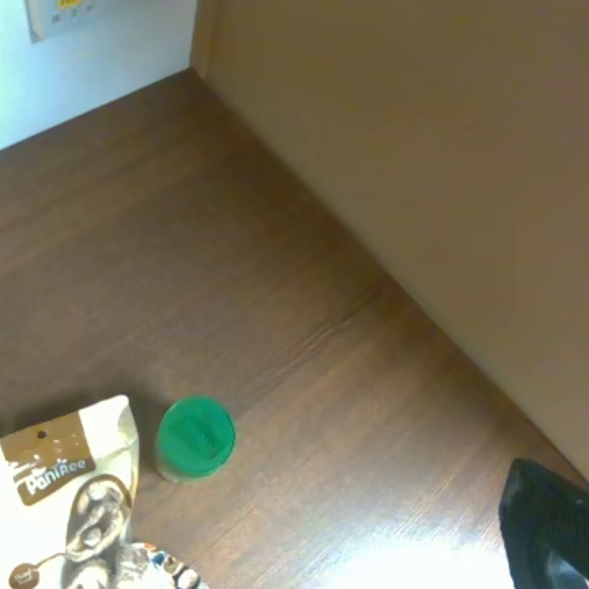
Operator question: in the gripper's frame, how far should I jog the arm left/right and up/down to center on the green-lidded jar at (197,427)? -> To line the gripper up with the green-lidded jar at (197,427) in its own frame, it should move 0.031m to the left and 0.222m down.
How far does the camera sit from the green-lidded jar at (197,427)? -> From the viewpoint of this photo, the green-lidded jar at (197,427) is 0.453m away.
